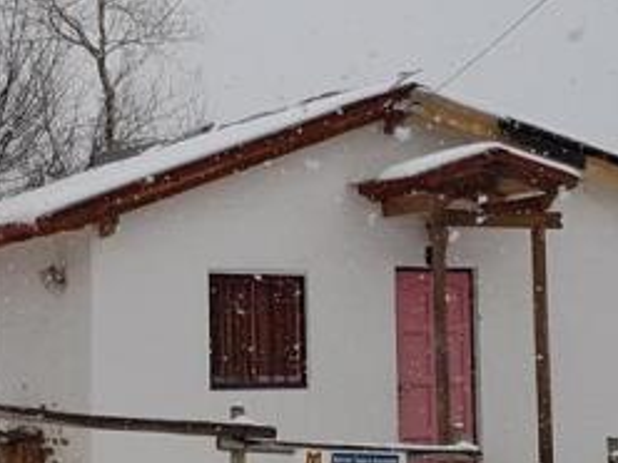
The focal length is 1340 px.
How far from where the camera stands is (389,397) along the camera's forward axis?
12.3 meters

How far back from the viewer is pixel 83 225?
11171 millimetres

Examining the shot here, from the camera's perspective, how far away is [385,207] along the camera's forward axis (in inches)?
485

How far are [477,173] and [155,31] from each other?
61.6 feet

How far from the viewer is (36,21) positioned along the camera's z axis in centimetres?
2797

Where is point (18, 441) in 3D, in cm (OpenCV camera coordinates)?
(-263, 191, 1205)

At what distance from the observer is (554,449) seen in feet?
41.4

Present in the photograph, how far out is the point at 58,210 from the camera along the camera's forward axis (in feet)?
35.8

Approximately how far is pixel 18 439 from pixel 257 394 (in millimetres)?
2226

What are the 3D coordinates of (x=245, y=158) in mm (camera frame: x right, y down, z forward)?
(-559, -639, 11739)

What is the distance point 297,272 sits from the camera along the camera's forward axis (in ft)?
39.8

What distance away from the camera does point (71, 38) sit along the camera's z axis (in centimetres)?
2880

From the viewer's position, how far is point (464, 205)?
1222cm

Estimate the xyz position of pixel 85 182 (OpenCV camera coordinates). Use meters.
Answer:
(-2.14, -0.46, 12.84)

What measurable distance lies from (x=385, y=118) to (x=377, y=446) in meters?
3.75
